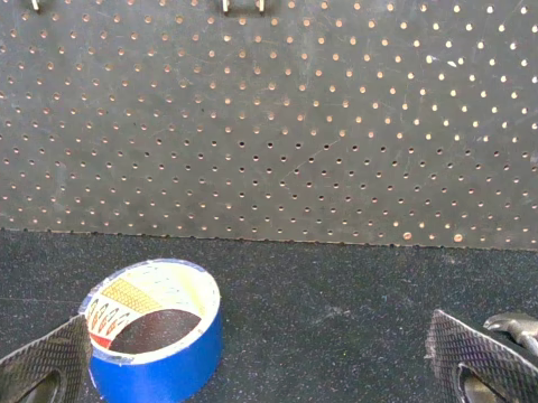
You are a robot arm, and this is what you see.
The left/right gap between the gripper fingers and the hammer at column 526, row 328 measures 19.2 centimeters right.
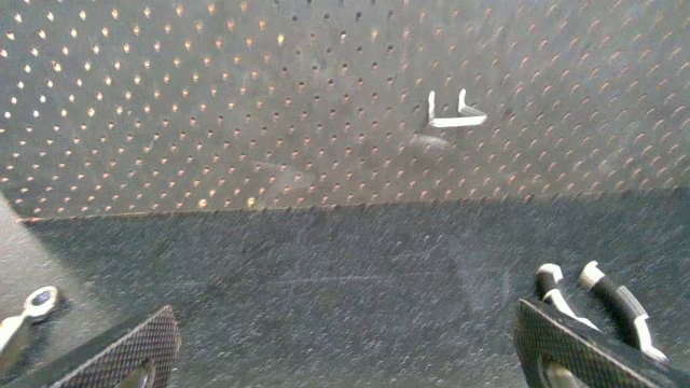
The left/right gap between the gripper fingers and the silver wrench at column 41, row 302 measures 25.8 centimeters left.
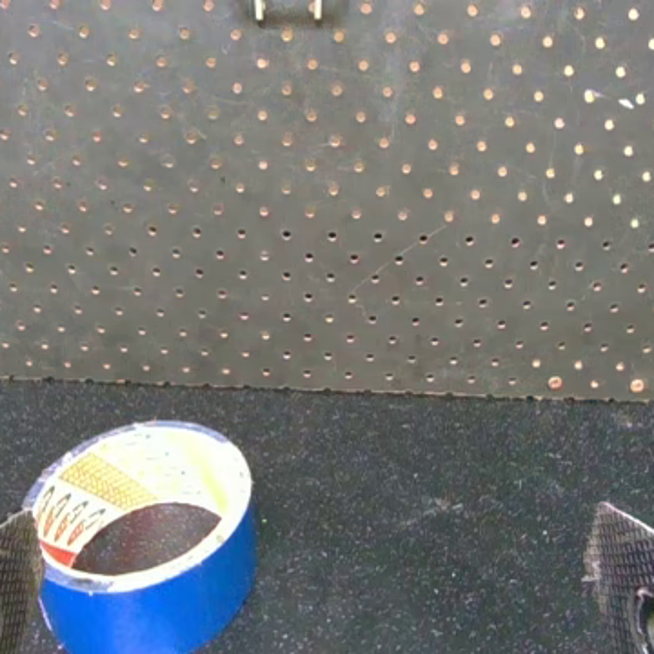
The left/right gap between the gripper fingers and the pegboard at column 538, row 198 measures 11.5 centimeters right.
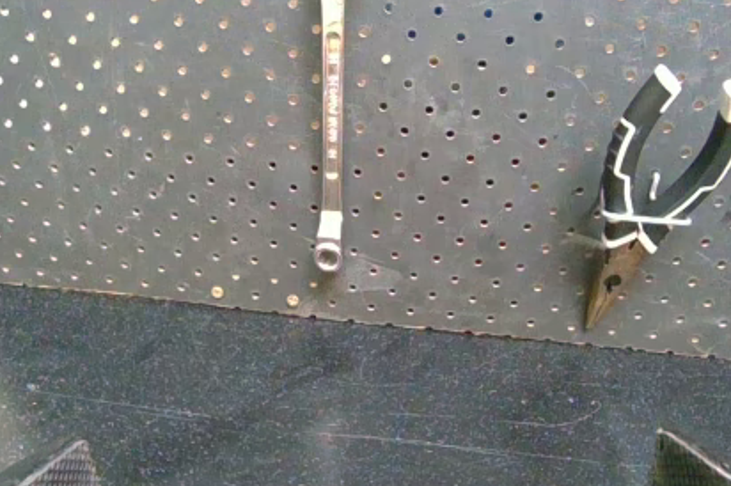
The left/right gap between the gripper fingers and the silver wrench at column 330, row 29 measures 3.2 centimeters left.
